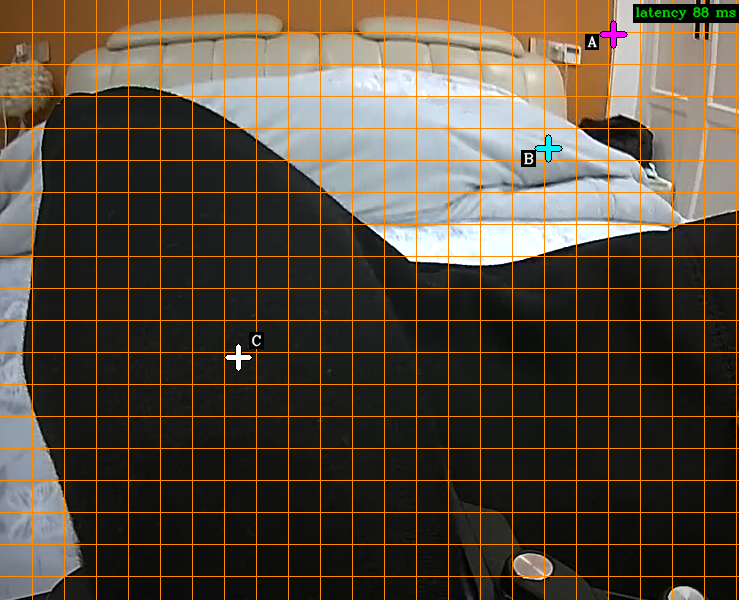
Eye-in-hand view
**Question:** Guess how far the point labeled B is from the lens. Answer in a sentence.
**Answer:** That's 1174 mm.

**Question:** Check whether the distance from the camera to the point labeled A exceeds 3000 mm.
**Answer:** No.

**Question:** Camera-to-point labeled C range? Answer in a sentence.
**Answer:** I'd estimate 84 mm.

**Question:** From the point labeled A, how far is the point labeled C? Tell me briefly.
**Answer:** About 2523 mm.

